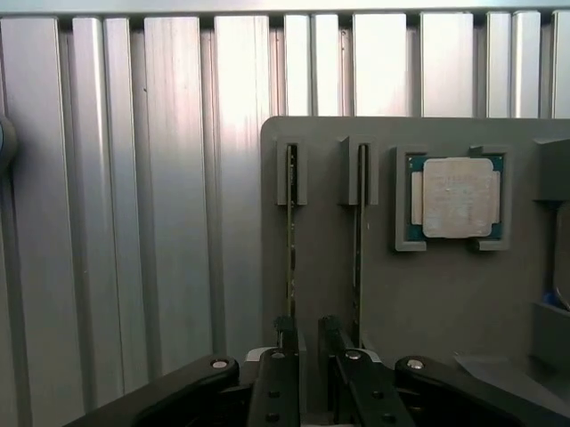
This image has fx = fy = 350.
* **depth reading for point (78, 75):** 19.8 centimeters
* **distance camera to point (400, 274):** 20.1 centimeters
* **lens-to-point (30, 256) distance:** 20.2 centimeters
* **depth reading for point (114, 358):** 20.7 centimeters
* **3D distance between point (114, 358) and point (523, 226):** 25.2 centimeters
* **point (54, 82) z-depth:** 19.7 centimeters
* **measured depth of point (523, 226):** 20.1 centimeters
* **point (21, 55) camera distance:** 19.5 centimeters
